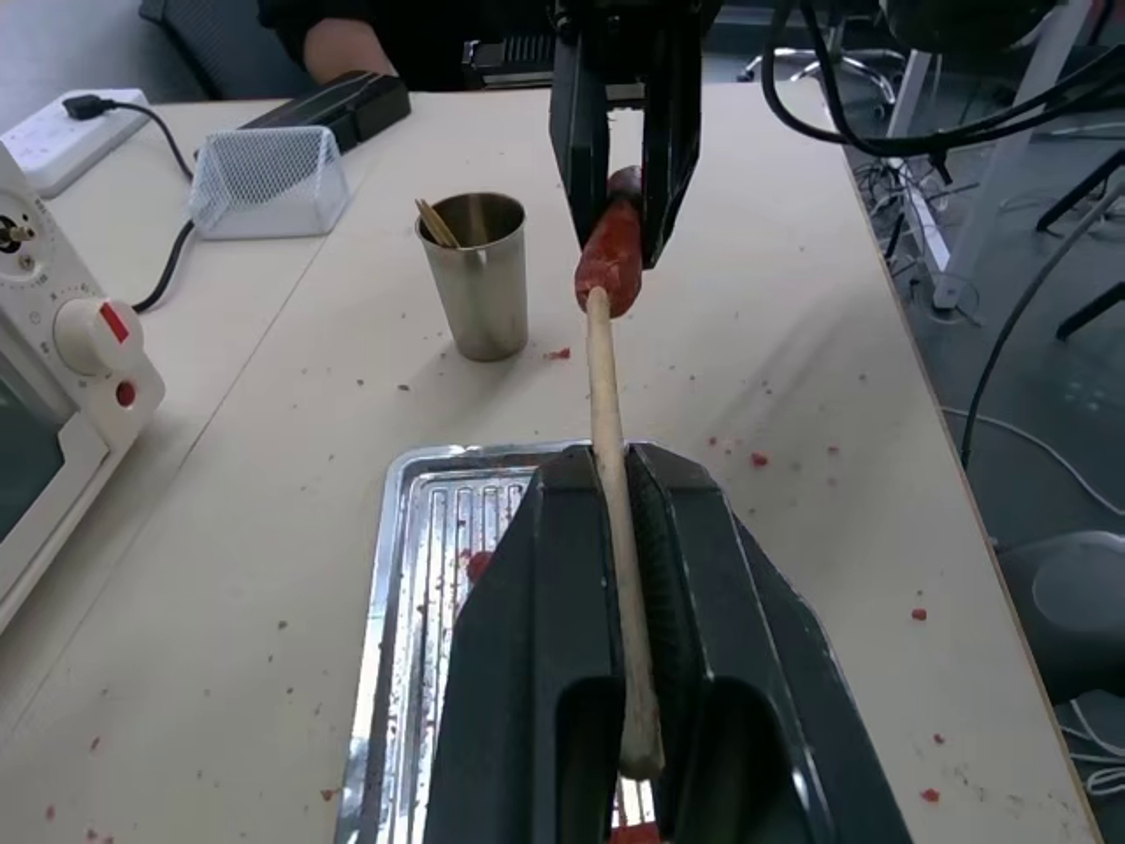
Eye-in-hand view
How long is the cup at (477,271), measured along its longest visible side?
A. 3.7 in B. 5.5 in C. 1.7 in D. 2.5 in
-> A. 3.7 in
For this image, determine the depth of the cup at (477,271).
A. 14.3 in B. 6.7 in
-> A. 14.3 in
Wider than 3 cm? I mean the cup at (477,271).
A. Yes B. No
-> A. Yes
